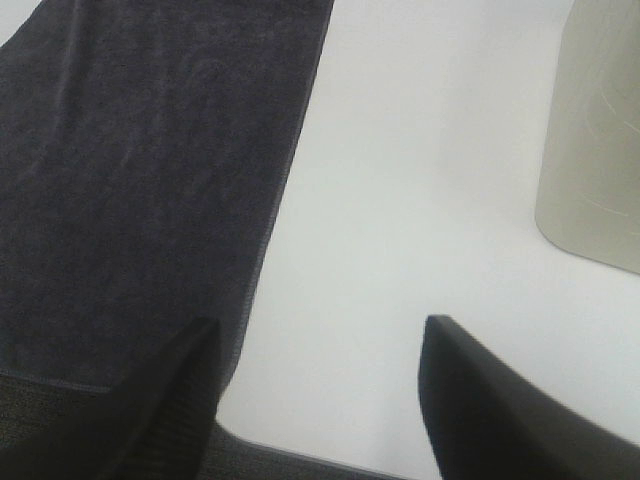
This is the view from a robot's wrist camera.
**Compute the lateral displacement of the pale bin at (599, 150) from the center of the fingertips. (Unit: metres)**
Right 0.174 metres

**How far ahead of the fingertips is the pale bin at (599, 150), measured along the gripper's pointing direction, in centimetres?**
19.8 centimetres

